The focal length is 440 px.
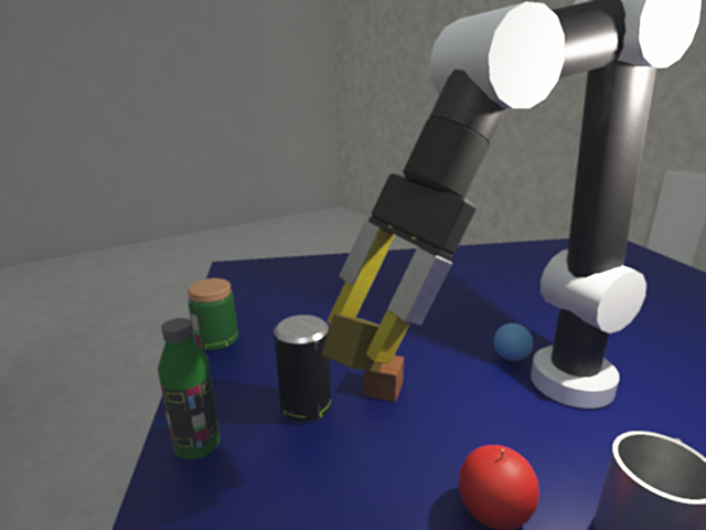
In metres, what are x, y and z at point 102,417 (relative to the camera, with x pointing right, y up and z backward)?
(-0.899, -0.548, -1.572)

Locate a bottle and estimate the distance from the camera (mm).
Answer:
(188, 392), 468 mm

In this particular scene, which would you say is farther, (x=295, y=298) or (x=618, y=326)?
(x=295, y=298)

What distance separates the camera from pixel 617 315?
0.531m

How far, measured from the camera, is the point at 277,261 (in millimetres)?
1093

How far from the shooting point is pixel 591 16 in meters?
0.400

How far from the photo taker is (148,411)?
5.256 ft

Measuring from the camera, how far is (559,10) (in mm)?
401

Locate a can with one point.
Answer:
(302,368)

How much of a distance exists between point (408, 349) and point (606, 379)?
27.7cm

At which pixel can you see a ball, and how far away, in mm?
(513, 342), 646 mm

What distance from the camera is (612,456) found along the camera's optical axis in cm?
38.6

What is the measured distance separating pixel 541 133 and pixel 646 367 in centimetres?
227.1

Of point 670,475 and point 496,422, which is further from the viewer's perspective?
point 496,422

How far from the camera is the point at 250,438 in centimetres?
52.7

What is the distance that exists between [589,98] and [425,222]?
0.245 m

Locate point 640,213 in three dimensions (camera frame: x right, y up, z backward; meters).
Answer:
(1.493, 0.267, -2.279)

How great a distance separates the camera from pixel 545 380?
589 mm

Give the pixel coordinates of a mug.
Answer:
(660, 473)

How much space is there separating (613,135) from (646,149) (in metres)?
2.145

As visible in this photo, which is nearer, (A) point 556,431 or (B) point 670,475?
(B) point 670,475
